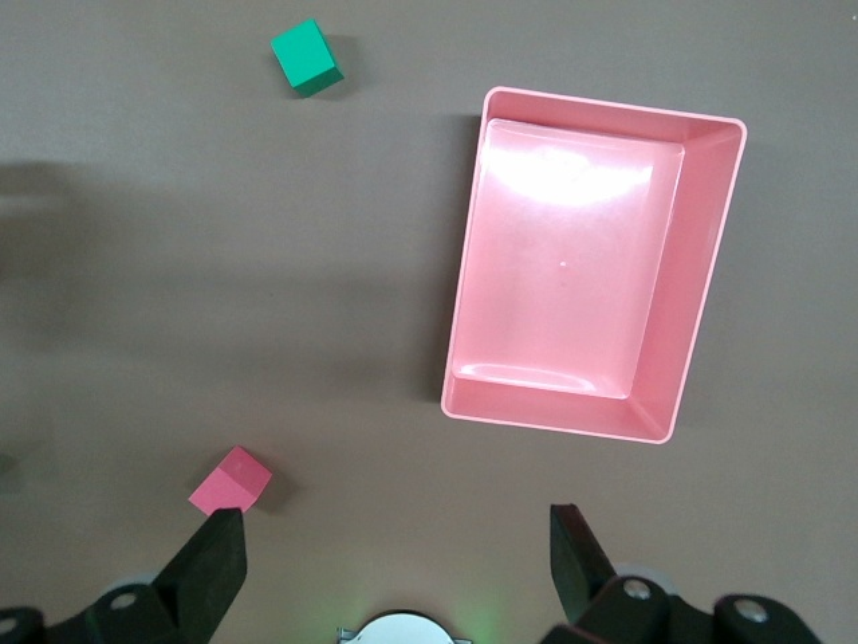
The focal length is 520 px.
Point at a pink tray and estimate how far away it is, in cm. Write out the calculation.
Location: (599, 200)
Opposite edges: (464, 249), (707, 284)
Size in pixels = sqrt((707 - 464)**2 + (284 - 249)**2) = 246 px
Actual size ~ 25.5 cm
Depth = focal length * actual size / size in pixels = 520 * 25.5 / 246 = 53.9 cm
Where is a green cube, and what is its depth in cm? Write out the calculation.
Location: (302, 50)
Opposite edges: (283, 70), (329, 47)
Size in pixels = sqrt((329 - 283)**2 + (70 - 47)**2) = 51 px
Actual size ~ 5.3 cm
Depth = focal length * actual size / size in pixels = 520 * 5.3 / 51 = 54.0 cm
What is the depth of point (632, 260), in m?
0.594
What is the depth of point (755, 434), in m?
0.639
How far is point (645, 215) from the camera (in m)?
0.582
